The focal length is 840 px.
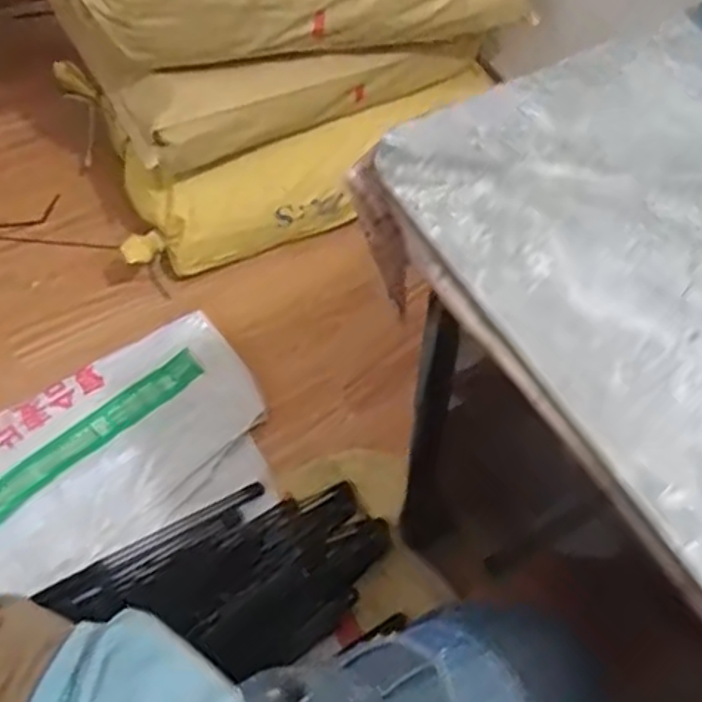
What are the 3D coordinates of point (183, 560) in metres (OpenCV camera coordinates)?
(-0.216, 0.272, 1.129)

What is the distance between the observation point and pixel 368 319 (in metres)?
1.361

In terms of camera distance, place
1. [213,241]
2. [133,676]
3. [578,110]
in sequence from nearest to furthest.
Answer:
[133,676] < [578,110] < [213,241]

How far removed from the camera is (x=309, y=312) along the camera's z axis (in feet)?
4.498

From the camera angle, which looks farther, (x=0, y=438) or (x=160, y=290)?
(x=160, y=290)

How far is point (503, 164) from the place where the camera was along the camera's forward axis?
47.3 cm

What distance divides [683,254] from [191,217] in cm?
94.2

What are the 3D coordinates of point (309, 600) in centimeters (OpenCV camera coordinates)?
(-5.0, 31.0, 107.1)

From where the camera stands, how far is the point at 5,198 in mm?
1590

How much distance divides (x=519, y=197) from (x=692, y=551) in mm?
208

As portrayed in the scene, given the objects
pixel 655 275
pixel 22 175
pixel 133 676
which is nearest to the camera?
pixel 133 676

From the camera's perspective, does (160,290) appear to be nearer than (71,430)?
No

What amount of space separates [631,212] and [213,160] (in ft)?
2.874

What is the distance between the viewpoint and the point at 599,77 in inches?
20.05

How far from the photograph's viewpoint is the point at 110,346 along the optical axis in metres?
1.396

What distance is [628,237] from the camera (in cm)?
44.5

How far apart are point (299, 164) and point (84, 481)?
54.7 centimetres

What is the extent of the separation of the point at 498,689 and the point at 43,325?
107.6cm

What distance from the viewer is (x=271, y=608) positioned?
3.490ft

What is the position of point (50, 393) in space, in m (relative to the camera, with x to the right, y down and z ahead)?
(-0.432, 0.061, 1.256)

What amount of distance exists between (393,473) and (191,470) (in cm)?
28.3

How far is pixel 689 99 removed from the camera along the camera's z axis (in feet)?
1.653

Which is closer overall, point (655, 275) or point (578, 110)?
point (655, 275)
